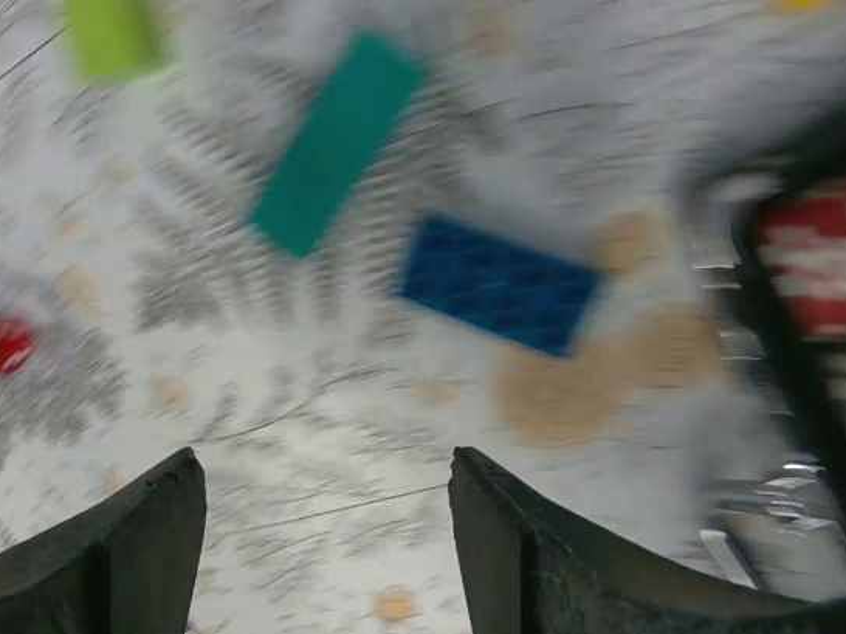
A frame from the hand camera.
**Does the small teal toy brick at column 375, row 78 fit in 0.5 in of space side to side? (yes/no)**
no

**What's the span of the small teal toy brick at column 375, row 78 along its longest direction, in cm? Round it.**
7

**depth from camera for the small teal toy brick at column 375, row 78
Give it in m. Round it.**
0.21

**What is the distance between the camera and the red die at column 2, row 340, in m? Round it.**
0.27

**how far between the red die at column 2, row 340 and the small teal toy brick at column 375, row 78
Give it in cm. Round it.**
18

